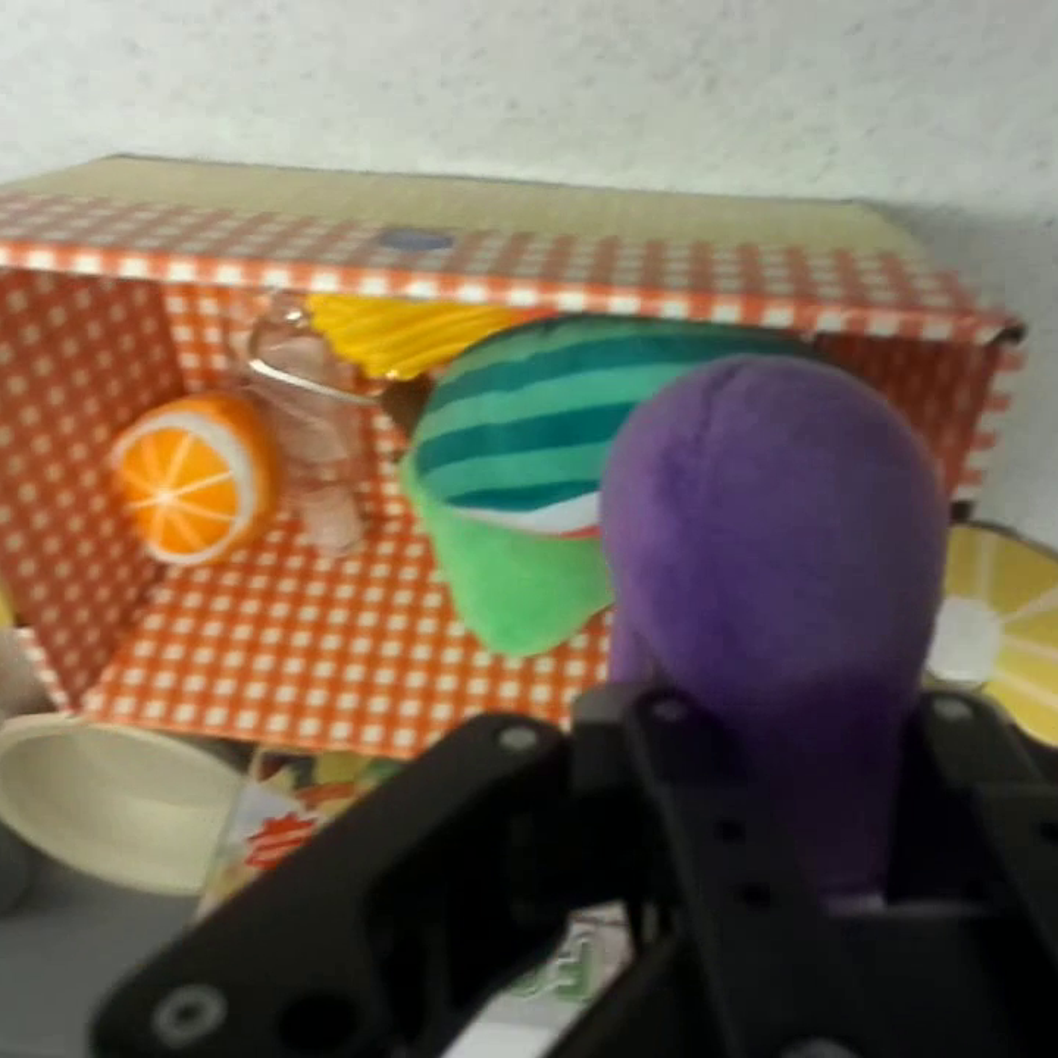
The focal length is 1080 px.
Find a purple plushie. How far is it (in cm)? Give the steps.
Position in the image: (772, 544)
Endpoints: (614, 589), (928, 651)
Apparent size = √((928 − 614)² + (651 − 589)²) = 320 px
True size ≈ 3.9 cm
Distance = focal length × true size / apparent size = 1080 × 3.9 / 320 = 13.2 cm
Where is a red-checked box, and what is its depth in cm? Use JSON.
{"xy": [300, 271], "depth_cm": 22.7}
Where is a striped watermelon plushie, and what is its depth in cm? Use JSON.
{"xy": [542, 426], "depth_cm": 23.2}
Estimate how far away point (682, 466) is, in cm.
13.4
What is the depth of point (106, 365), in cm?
33.6
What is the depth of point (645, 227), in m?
0.271
